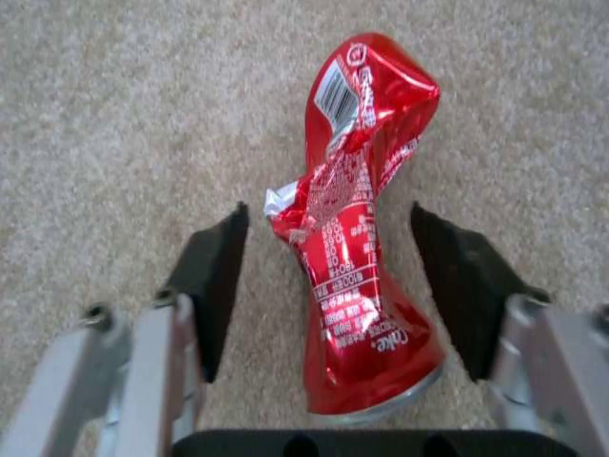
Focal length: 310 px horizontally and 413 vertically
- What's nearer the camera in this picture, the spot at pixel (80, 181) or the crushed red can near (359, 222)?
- The crushed red can near (359, 222)
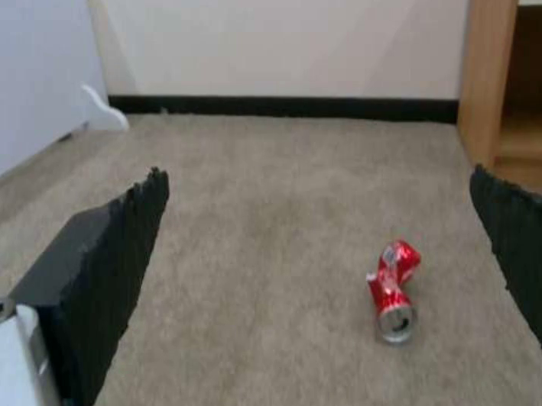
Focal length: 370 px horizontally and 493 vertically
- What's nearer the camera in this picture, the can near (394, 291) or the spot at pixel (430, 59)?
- The can near (394, 291)
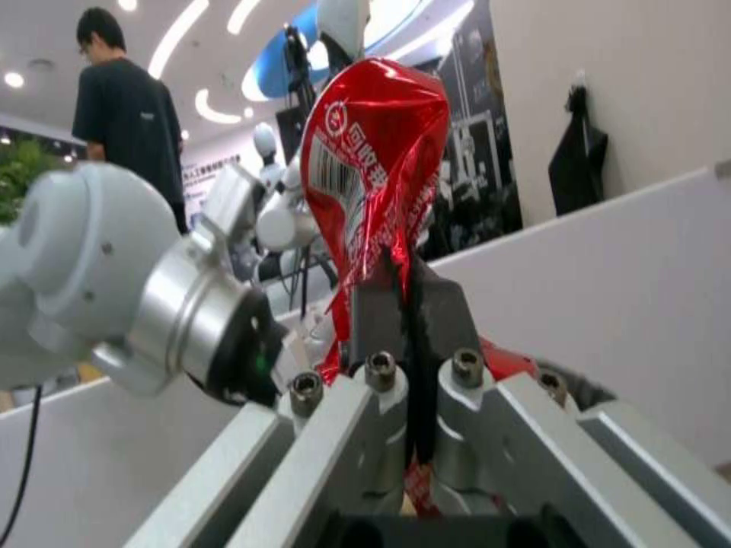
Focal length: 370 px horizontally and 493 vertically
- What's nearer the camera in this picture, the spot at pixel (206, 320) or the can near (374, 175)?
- The can near (374, 175)
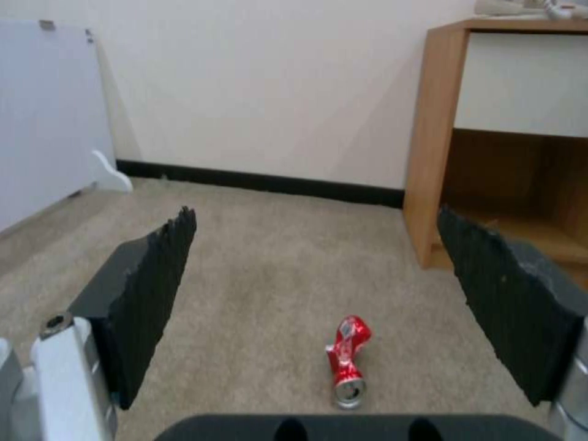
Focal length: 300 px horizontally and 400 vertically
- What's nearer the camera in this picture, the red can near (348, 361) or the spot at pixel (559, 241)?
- The red can near (348, 361)
